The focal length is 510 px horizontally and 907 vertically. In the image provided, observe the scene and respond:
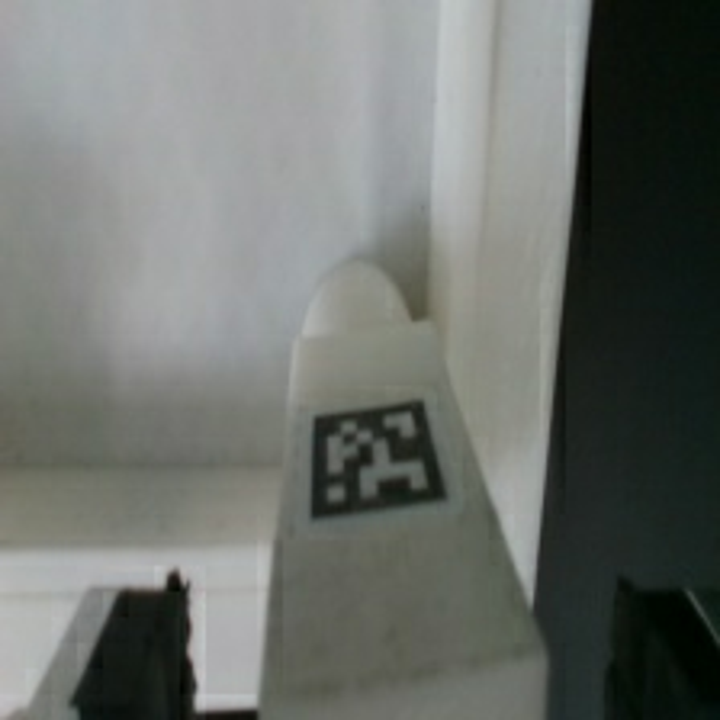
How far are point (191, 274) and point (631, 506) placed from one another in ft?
0.472

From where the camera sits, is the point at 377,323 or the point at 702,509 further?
the point at 702,509

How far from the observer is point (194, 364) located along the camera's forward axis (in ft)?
0.465

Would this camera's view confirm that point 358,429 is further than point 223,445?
No

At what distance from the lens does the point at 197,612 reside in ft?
0.413

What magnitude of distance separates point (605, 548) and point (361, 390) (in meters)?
0.115

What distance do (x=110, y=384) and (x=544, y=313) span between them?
11.5 cm

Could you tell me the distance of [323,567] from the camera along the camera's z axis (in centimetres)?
6.7

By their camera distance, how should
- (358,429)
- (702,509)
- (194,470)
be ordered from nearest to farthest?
(358,429) < (194,470) < (702,509)

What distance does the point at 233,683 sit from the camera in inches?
5.11

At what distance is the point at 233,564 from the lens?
0.412 ft

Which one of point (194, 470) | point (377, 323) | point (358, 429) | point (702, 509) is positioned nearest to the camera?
point (358, 429)

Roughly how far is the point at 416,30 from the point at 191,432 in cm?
8.8

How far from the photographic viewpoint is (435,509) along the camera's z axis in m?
0.072

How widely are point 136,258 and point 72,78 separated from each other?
0.092 ft

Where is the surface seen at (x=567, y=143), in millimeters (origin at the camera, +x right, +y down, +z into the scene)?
(45, -27, 114)

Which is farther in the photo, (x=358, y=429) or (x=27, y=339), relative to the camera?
(x=27, y=339)

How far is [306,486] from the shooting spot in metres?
0.078

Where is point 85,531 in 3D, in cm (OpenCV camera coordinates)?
(-6.9, 2.5, 12.6)

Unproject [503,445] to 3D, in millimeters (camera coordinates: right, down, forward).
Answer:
(34, 13, 127)

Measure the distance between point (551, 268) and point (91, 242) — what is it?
0.116 meters

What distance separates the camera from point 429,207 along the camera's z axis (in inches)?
5.51

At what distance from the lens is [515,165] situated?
0.114m
